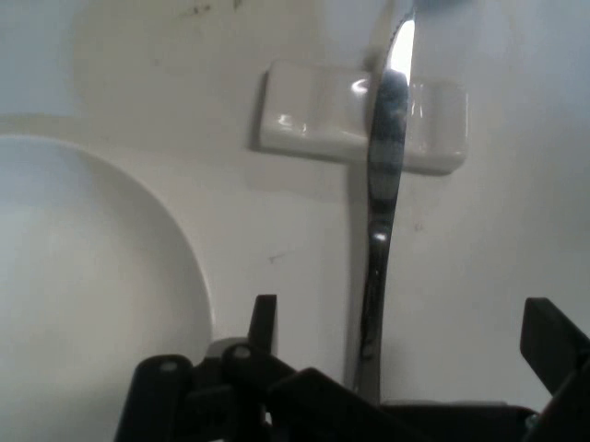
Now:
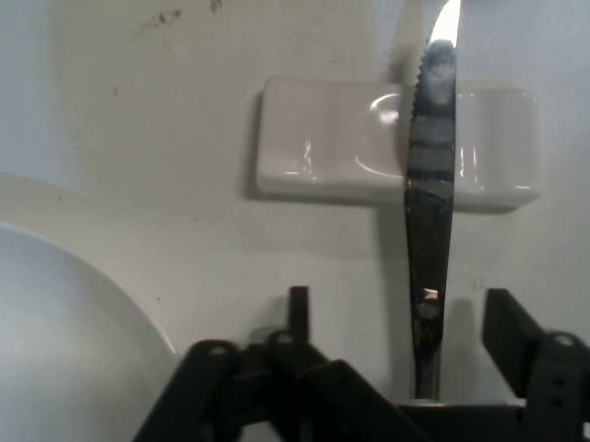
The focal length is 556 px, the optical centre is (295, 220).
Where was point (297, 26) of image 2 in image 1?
[297, 24]
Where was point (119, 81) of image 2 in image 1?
[160, 54]
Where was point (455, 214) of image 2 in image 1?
[404, 173]
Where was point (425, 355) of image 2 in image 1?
[375, 272]
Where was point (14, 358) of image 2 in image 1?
[69, 252]
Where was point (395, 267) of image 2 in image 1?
[358, 209]
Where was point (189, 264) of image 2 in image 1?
[204, 196]
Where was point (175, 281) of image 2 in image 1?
[193, 207]
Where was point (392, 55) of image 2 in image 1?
[367, 53]
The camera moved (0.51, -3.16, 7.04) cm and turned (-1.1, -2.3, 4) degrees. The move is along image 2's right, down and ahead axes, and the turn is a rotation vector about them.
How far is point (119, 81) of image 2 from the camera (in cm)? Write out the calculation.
In image 1: (160, 54)
Lens distortion: small
Without the rotation = (160, 54) rotated by (1.1, 2.3, -4) degrees = (171, 53)
Disparity in x = 171 − 119 = 52 px
Pixels from centre = 171 − 295 = -124 px
Depth = (focal length × move right − pixels from centre × move ahead) ÷ disparity = (556 × 0.51 − (-124) × 7.04) ÷ 52 = (283.56 − (-872.96)) ÷ 52 = 1156.52 ÷ 52 = 22.2 cm
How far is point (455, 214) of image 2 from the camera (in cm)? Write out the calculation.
In image 1: (404, 173)
Lens distortion: small
Without the rotation = (404, 173) rotated by (1.1, 2.3, -4) degrees = (424, 153)
Disparity in y = 153 − 214 = -61 px
Pixels from centre = 153 − 220 = -67 px
Depth = (focal length × move down − pixels from centre × move ahead) ÷ disparity = (556 × (-3.16) − (-67) × 7.04) ÷ (-61) = (-1756.96 − (-471.68)) ÷ (-61) = -1285.28 ÷ (-61) = 21.1 cm
